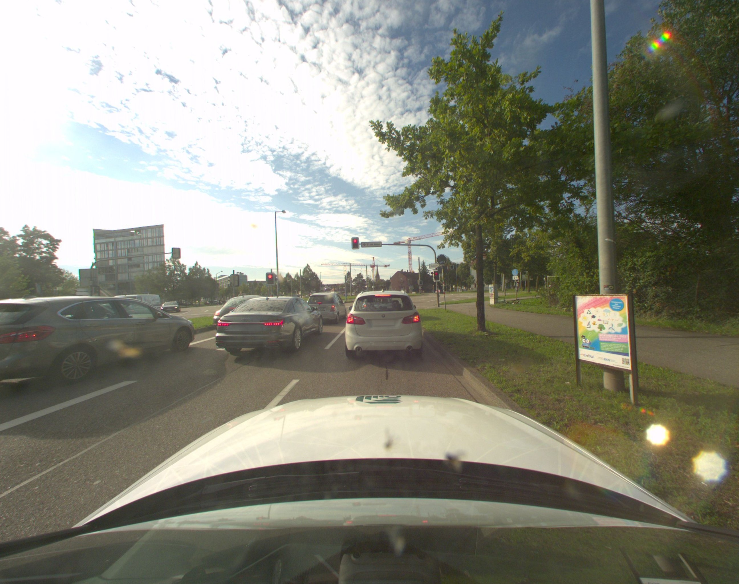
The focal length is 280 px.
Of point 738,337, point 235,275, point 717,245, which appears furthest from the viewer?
point 235,275

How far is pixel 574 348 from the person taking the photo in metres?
3.72

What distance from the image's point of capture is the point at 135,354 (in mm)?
6313

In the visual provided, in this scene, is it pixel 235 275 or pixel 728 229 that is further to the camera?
pixel 235 275

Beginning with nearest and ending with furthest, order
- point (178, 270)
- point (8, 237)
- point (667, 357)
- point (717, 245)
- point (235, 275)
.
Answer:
point (667, 357), point (717, 245), point (235, 275), point (8, 237), point (178, 270)

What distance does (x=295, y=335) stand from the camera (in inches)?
282

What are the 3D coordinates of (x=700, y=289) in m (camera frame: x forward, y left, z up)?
(7.01, -8.25, 0.01)

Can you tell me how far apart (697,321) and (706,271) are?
4.17ft

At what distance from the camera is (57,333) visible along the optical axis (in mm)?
4759

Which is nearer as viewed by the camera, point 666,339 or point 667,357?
point 667,357

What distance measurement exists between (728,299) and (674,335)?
2312mm

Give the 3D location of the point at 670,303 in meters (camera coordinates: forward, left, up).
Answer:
(7.73, -8.27, -0.36)

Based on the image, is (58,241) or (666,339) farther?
(58,241)

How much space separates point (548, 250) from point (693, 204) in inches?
164

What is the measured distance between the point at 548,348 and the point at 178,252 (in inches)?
1139

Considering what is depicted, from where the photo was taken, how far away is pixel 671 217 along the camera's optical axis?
7657 millimetres

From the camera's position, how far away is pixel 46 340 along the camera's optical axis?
457cm

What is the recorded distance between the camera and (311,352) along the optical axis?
7.08 metres

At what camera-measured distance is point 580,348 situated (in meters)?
3.70

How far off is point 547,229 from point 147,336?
11261mm

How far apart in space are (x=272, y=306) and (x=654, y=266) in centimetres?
1073

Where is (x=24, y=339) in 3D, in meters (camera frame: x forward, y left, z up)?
(4.37, 5.54, -0.77)

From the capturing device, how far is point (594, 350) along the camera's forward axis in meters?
3.54
